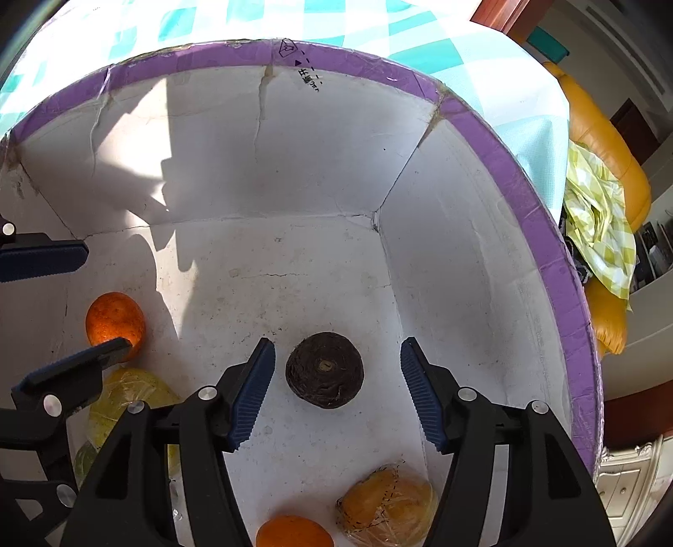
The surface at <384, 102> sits 10.5 cm from the camera.
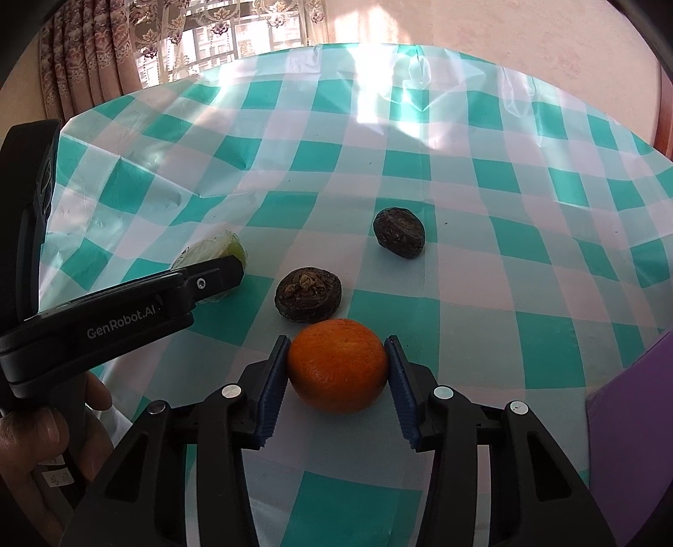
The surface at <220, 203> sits 26.2 cm from the camera.
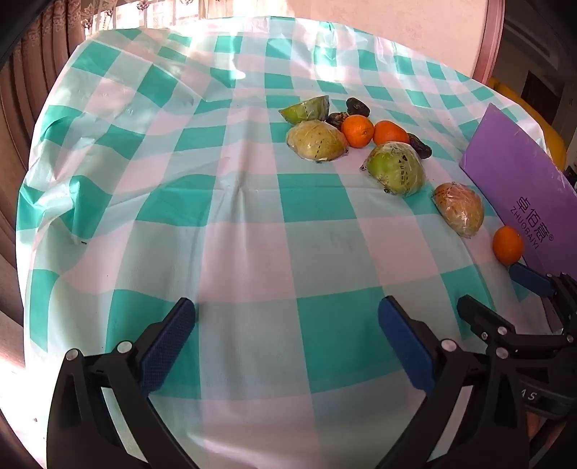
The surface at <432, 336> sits 6.8 cm from the camera.
